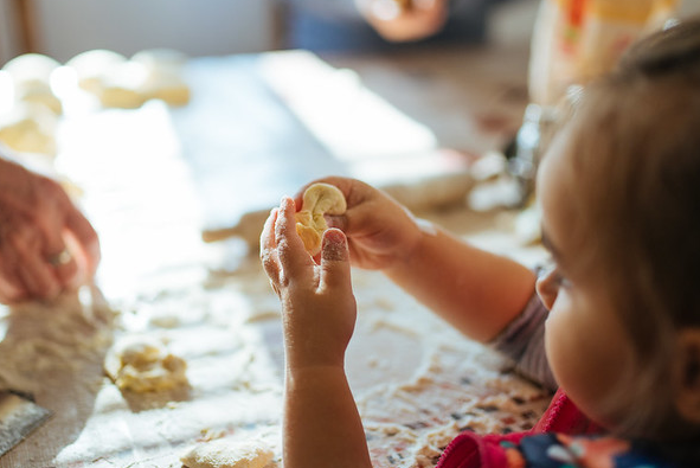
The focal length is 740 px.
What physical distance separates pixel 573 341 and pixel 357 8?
1570 mm

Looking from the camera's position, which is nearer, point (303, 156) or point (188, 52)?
point (303, 156)

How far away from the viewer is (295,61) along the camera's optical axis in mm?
1757

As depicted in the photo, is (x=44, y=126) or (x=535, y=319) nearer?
(x=535, y=319)

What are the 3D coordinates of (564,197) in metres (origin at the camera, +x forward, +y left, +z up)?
(0.48, -0.14, 0.02)

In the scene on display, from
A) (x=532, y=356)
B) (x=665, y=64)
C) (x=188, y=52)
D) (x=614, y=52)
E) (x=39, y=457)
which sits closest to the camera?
(x=665, y=64)

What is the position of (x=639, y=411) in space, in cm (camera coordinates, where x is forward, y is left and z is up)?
(46, -18, -11)

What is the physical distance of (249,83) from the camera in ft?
5.27

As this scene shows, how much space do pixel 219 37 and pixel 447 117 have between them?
1.79 metres

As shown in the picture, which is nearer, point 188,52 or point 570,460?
point 570,460

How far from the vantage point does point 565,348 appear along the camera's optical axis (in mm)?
514

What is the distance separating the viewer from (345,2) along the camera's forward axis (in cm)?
195

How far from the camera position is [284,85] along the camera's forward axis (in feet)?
5.22

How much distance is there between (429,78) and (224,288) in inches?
37.3

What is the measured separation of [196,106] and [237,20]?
5.47 ft

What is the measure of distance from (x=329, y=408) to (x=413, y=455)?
140 millimetres

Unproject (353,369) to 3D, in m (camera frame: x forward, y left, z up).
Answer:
(0.78, 0.00, -0.14)

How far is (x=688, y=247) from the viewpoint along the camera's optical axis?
0.41 meters

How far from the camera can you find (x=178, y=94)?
1463mm

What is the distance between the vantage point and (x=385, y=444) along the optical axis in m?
0.67

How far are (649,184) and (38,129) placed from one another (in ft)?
3.30

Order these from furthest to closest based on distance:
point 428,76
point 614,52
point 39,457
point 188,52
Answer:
point 188,52 > point 428,76 > point 614,52 > point 39,457

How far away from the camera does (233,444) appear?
2.12 feet
